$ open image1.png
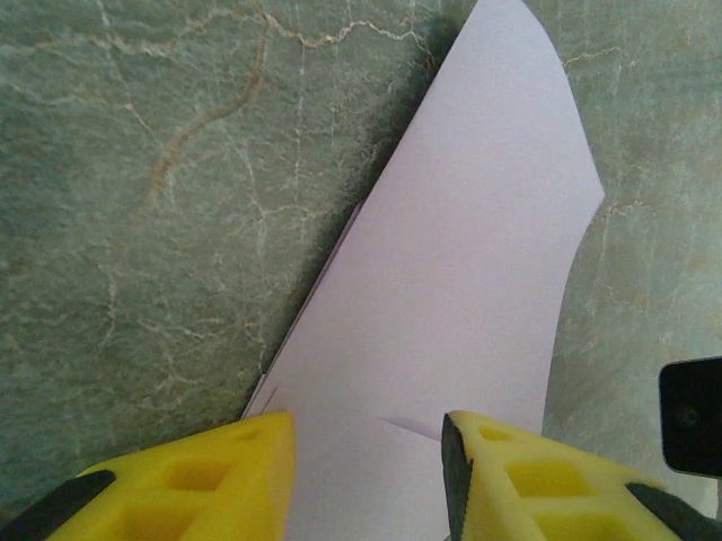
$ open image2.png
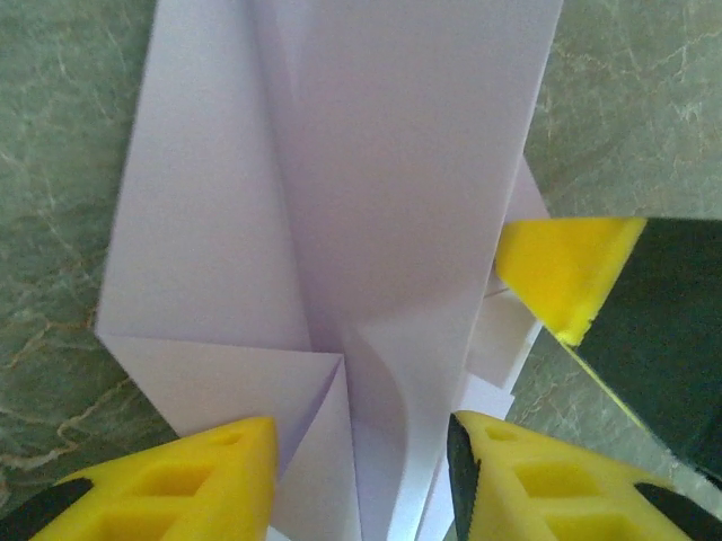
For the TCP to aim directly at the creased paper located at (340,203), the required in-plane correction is 6 millimeters to the left and 39 millimeters up.
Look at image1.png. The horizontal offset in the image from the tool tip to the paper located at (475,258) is 33 millimeters to the right.
